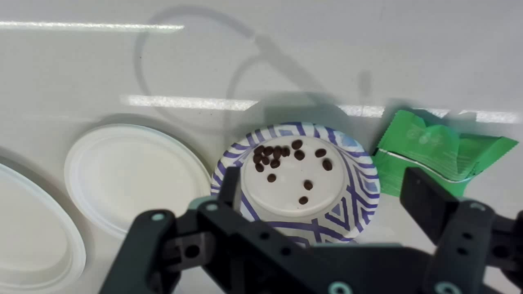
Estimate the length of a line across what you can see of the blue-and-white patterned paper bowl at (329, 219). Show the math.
True size ≈ 14.1 cm
Edges: (231, 146), (374, 213)
Apparent size = √((374 − 231)² + (213 − 146)²) = 158 px
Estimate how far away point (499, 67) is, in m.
0.23
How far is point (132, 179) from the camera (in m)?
0.30
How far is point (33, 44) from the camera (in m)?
0.25
